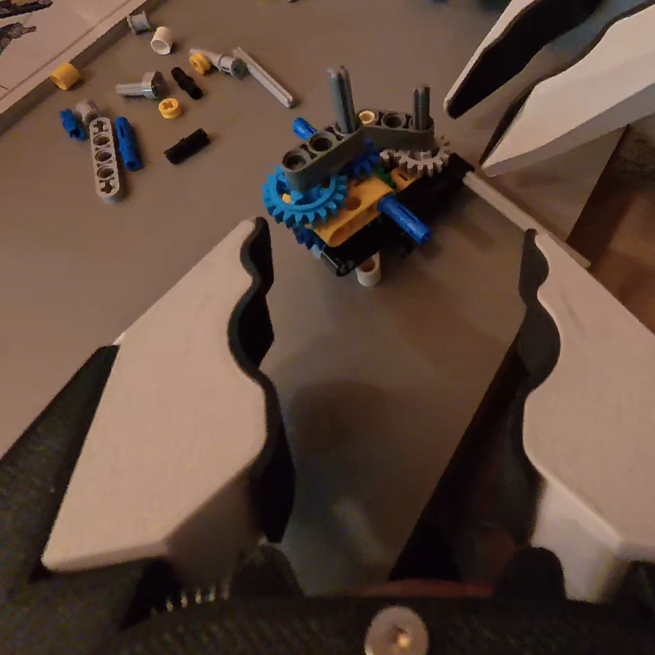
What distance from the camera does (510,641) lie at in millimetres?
51

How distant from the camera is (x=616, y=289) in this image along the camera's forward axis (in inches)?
5.97

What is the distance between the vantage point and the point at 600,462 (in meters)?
0.07

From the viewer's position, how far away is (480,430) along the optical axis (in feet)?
0.47

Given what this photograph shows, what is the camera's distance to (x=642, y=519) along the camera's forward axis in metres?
0.06

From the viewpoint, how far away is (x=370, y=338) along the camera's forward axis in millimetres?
154

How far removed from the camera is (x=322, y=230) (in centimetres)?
13.6

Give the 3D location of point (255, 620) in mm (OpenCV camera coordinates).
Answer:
(-6, 28, 56)

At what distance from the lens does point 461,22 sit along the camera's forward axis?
8.03 inches

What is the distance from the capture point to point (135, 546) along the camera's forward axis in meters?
0.07
